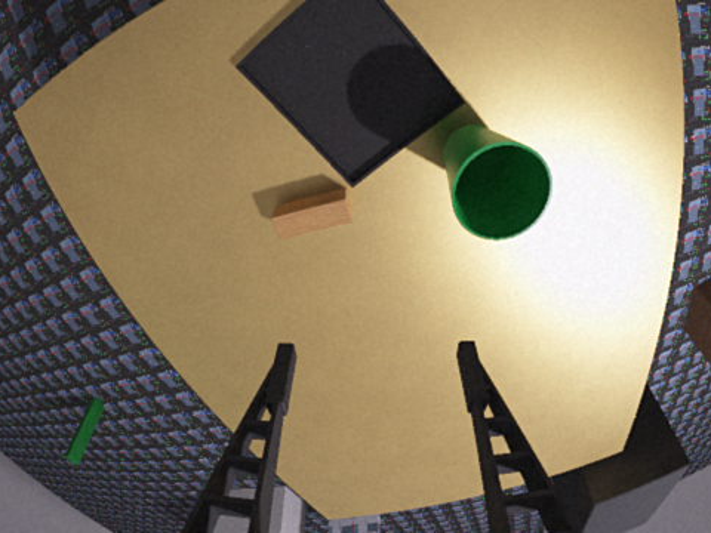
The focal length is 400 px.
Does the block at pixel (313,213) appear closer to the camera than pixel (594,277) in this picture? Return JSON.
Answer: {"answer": true}
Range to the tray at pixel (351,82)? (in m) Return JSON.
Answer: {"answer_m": 0.358}
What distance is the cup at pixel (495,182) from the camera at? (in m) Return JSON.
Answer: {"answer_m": 0.391}
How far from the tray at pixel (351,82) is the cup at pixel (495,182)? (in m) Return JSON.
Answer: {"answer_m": 0.177}
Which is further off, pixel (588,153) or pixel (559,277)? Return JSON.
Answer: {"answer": "pixel (559,277)"}
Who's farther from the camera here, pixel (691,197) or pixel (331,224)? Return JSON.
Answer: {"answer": "pixel (691,197)"}
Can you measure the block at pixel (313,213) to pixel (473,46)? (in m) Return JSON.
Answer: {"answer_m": 0.233}
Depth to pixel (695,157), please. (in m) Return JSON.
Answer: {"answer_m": 1.103}
